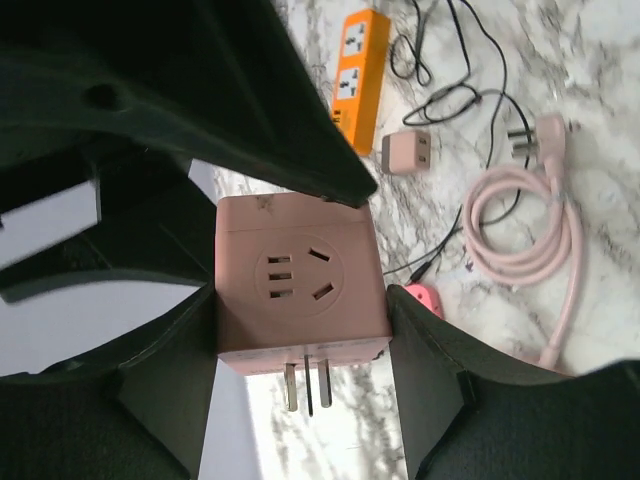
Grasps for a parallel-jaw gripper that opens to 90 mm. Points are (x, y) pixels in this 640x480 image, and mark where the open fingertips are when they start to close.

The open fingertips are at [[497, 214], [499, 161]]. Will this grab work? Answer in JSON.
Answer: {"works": true}

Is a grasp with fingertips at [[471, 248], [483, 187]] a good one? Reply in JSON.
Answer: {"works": false, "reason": "too_narrow"}

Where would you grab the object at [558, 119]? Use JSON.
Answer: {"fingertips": [[540, 213], [597, 197]]}

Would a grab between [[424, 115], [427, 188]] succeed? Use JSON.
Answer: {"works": true}

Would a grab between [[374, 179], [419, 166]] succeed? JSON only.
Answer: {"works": false, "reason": "finger_hits_object"}

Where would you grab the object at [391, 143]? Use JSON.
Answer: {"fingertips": [[403, 128], [414, 182]]}

